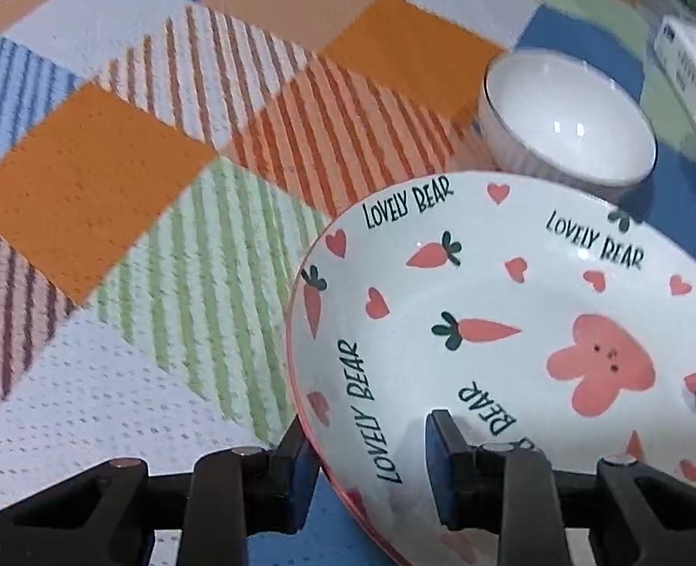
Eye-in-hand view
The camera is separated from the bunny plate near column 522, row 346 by 20.1 centimetres.
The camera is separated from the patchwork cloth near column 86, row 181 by 30.3 centimetres.
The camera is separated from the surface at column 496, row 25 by 45.0 centimetres.
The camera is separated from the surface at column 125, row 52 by 36.3 centimetres.
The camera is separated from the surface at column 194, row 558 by 6.8 centimetres.
